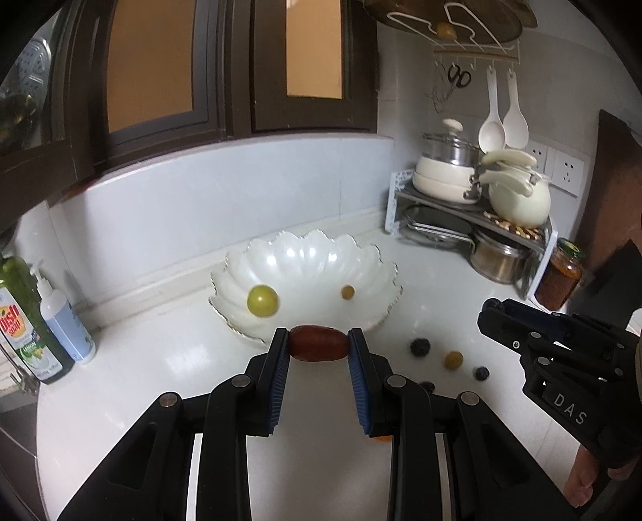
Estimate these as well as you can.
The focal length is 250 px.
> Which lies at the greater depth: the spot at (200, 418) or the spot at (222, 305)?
the spot at (222, 305)
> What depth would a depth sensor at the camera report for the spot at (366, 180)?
57.7 centimetres
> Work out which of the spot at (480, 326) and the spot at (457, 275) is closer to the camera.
the spot at (480, 326)
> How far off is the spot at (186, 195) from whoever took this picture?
36.1 centimetres
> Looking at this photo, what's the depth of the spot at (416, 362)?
30.4 centimetres
